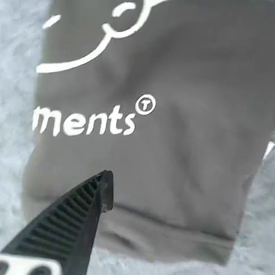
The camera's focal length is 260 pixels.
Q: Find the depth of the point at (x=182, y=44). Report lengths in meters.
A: 0.153 metres
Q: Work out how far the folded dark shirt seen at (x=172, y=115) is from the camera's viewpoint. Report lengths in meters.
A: 0.163 metres
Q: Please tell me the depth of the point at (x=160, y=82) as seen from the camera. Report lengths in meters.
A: 0.159 metres
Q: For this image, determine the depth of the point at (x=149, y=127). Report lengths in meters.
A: 0.167 metres
